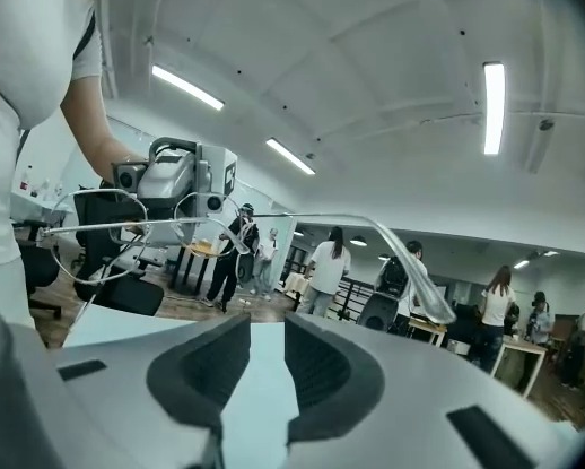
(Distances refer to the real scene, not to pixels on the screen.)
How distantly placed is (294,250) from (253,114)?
3933mm

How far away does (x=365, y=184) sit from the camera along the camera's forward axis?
3777 millimetres

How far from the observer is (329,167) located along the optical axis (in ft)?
14.360

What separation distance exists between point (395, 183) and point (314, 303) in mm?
2857

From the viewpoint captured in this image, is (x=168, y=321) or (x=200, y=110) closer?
(x=168, y=321)

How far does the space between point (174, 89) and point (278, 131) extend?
97.76 inches

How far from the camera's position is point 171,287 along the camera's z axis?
2.216 meters

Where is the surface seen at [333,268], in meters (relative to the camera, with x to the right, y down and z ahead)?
(0.649, 0.528, 2.655)

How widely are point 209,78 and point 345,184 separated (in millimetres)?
3795

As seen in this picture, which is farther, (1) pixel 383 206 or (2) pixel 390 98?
(1) pixel 383 206

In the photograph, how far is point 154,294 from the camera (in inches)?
37.50

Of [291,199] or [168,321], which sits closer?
[168,321]

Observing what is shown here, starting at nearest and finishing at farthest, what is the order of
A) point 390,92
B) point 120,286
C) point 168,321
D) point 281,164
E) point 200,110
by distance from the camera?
point 168,321 < point 120,286 < point 390,92 < point 200,110 < point 281,164

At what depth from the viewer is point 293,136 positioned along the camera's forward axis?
364.5 cm

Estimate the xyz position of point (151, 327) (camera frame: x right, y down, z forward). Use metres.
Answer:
(-0.331, 0.231, 0.300)

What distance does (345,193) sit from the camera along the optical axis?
4148 millimetres

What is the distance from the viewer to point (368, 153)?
11.344 feet

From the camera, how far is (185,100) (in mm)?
2608

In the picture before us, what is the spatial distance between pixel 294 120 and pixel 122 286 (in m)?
3.852

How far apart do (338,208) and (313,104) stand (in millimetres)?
2387

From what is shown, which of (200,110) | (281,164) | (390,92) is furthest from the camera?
(281,164)

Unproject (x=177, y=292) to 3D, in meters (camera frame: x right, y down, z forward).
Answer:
(-1.724, 0.903, 2.181)

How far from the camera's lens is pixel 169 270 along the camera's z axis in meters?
2.870
